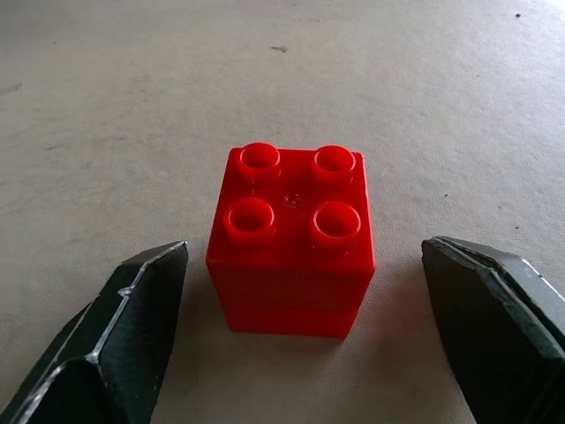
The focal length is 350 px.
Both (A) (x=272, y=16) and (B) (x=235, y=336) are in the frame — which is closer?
(B) (x=235, y=336)

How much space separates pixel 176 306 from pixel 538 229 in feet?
0.37

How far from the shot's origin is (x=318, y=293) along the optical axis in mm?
75

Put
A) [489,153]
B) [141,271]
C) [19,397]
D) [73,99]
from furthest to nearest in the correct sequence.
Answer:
[73,99] → [489,153] → [141,271] → [19,397]

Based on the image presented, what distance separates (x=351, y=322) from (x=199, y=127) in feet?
0.33

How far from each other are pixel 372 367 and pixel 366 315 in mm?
13

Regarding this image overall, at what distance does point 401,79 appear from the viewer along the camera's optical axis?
162 millimetres

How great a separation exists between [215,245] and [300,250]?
1.7cm

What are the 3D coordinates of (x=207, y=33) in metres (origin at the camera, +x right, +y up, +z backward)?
(-0.038, 0.098, -0.191)

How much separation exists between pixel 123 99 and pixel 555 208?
17.4 cm

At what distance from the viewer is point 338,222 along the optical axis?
7.2 centimetres

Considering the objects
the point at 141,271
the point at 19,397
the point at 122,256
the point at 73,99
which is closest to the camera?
the point at 19,397

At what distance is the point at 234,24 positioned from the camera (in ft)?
0.64

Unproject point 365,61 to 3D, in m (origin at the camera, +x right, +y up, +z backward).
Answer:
(0.044, 0.074, -0.171)

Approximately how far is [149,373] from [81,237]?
60 mm

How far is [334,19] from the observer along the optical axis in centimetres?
19.7

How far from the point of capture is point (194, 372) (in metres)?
0.09

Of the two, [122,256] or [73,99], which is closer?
[122,256]

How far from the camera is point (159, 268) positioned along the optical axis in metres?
0.08

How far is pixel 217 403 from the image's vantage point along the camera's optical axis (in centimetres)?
8.2

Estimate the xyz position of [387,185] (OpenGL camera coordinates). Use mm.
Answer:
(39, 9, -122)

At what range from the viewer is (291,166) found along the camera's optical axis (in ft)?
0.28

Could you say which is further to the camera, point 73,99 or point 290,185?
point 73,99
